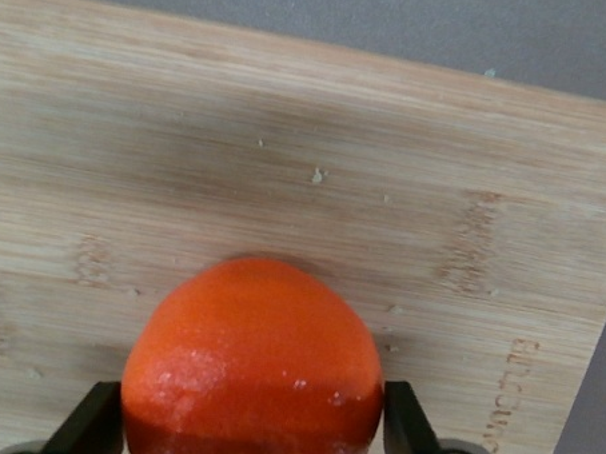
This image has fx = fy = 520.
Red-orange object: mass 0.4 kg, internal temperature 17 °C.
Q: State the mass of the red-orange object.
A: 0.4 kg
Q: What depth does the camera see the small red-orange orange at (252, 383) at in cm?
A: 12.7
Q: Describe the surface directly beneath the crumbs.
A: The crumbs are on a light wooden board with a visible grain.
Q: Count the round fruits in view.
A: There is one round fruit.
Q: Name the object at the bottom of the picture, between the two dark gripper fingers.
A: A round, red-orange fruit.
